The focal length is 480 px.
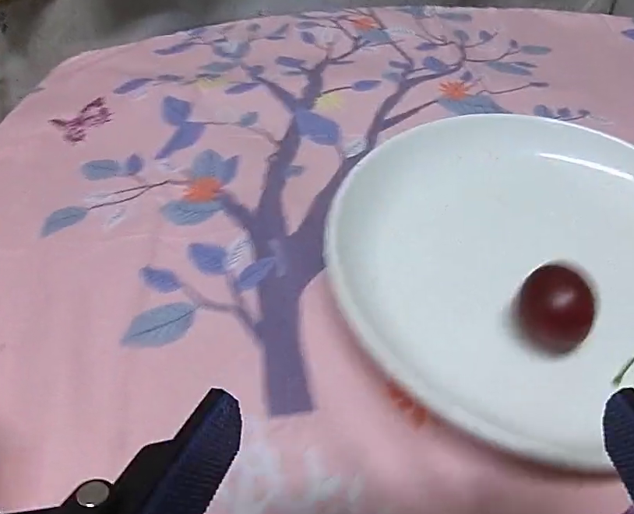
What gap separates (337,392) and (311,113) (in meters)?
0.24

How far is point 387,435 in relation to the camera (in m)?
0.19

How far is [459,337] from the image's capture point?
8.67 inches

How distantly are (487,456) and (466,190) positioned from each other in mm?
172

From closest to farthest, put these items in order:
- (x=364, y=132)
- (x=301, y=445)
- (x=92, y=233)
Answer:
(x=301, y=445) < (x=92, y=233) < (x=364, y=132)

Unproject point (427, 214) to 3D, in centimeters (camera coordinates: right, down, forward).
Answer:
(6.6, -2.6, 28.0)

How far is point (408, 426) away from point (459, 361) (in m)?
0.04

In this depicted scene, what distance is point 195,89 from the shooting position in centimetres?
41.8

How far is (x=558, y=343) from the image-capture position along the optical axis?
7.60 inches

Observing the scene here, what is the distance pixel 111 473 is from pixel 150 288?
110mm

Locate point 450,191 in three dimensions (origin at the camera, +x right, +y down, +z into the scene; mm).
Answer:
(83, -42, 291)

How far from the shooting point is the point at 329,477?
0.18 m

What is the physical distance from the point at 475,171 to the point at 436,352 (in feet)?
0.47

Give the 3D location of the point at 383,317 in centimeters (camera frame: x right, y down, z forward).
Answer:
(3.1, 2.8, 22.1)

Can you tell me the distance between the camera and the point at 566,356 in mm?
205

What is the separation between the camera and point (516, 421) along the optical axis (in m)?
0.18

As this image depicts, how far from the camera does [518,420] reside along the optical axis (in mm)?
182

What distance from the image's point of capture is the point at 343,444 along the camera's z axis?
0.634ft

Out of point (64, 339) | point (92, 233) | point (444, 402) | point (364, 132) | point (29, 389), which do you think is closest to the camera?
point (444, 402)

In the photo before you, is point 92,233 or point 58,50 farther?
point 58,50

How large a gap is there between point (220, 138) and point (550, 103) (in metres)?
0.29

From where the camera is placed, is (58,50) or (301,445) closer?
(301,445)

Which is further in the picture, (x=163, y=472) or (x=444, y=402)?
(x=444, y=402)
